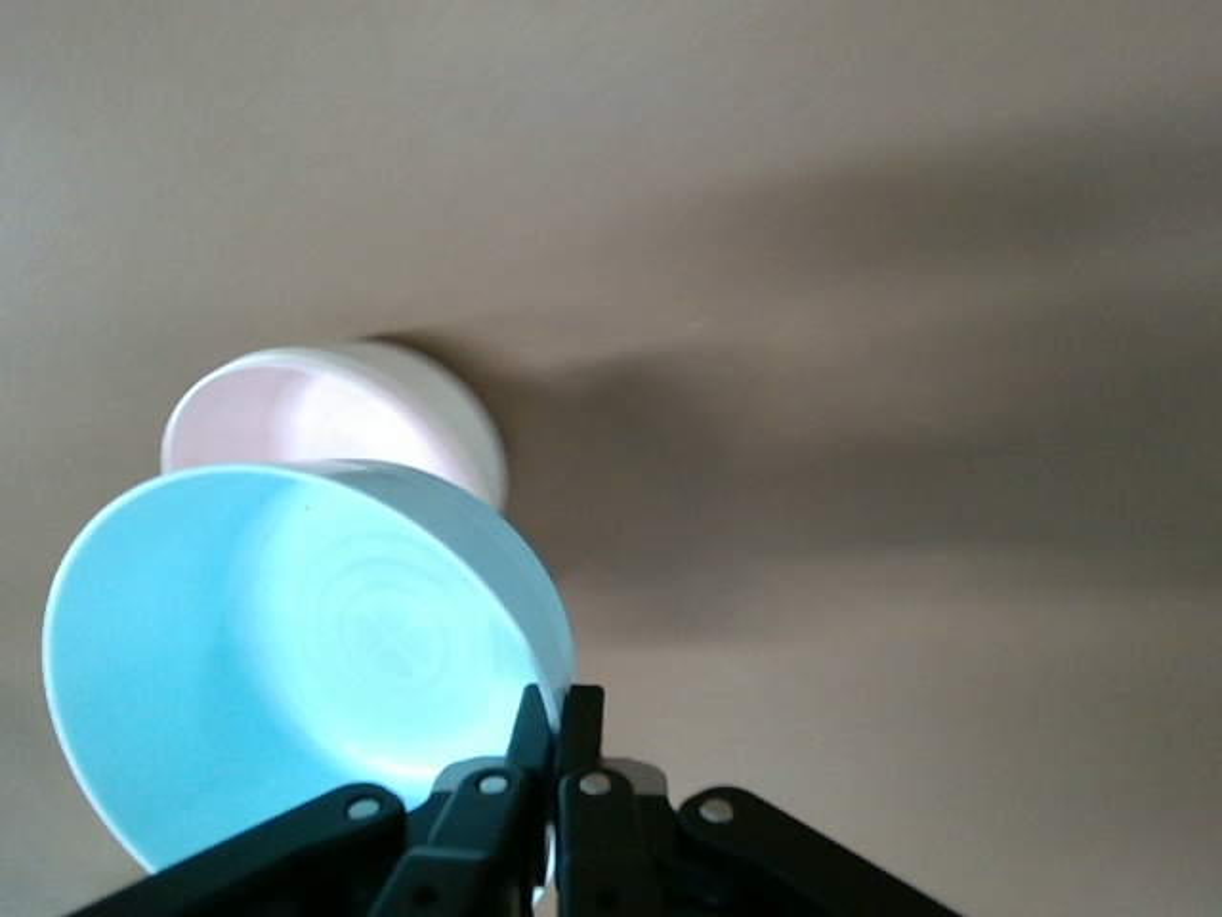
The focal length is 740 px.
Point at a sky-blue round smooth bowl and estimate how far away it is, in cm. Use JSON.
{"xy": [273, 635], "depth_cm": 19.7}
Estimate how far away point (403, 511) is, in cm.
14.0
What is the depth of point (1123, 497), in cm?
24.0
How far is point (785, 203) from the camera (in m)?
0.22
